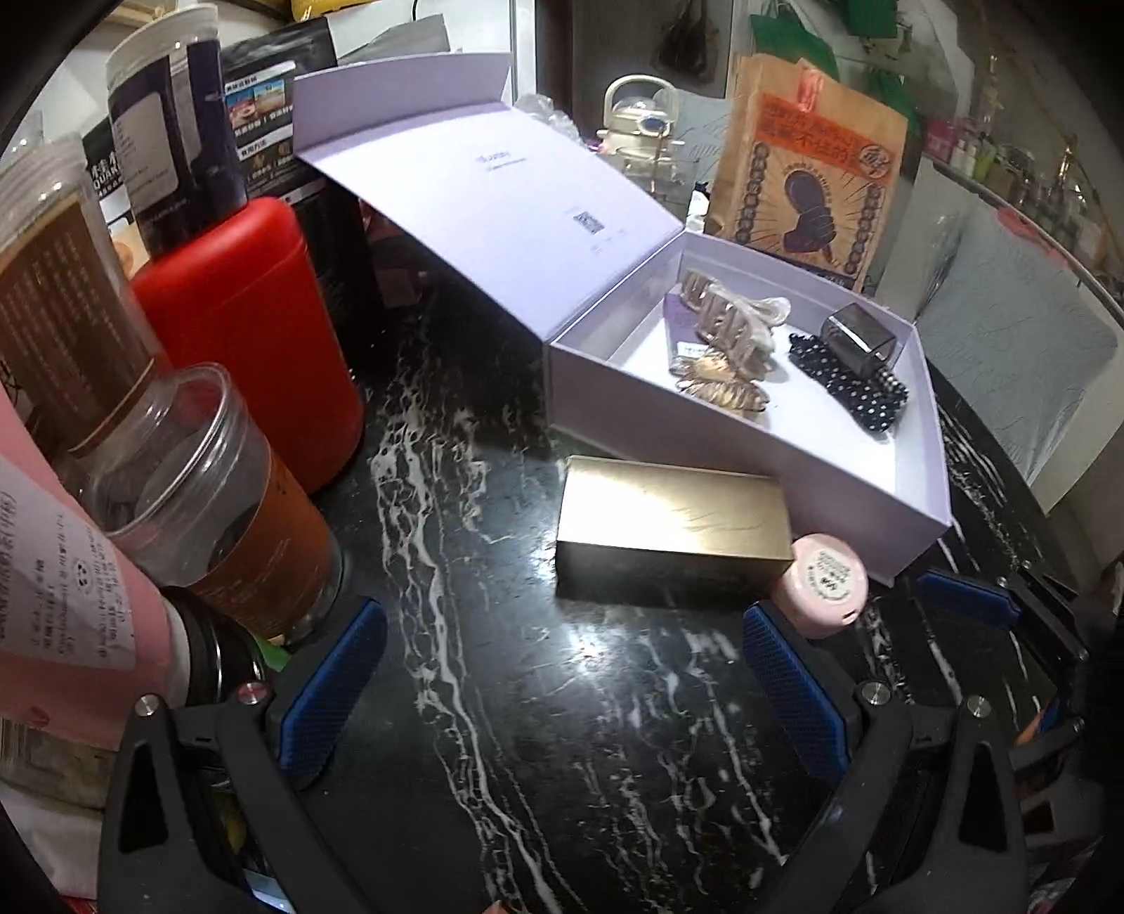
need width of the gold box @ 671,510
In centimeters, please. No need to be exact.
6 centimeters.
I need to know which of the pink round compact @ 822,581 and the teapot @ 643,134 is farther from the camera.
The teapot.
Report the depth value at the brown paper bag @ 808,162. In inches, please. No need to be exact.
9 inches.
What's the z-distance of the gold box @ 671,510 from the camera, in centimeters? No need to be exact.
17 centimeters.
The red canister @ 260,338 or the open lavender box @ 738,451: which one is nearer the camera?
The red canister.
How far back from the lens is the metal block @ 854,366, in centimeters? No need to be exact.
24 centimeters.
